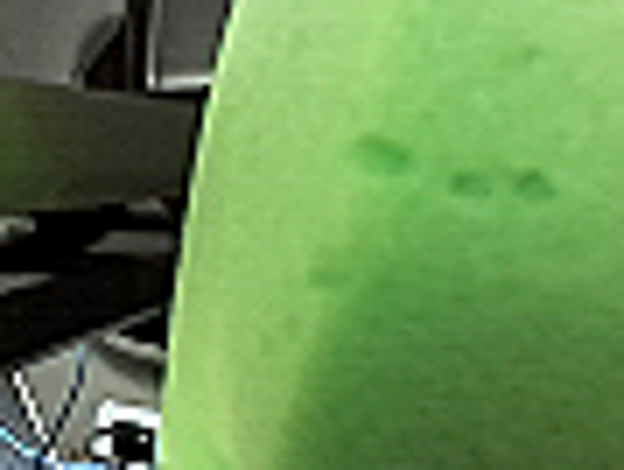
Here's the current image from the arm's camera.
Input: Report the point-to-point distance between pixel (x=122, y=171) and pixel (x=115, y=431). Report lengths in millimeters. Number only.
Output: 289
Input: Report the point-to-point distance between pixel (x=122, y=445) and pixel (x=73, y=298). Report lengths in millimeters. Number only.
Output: 255
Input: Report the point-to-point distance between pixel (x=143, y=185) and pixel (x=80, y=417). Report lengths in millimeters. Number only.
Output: 311
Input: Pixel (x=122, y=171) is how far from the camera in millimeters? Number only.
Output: 165
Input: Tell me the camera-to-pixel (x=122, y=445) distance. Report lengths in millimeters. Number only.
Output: 392
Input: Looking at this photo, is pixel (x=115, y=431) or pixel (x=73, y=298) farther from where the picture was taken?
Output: pixel (x=115, y=431)
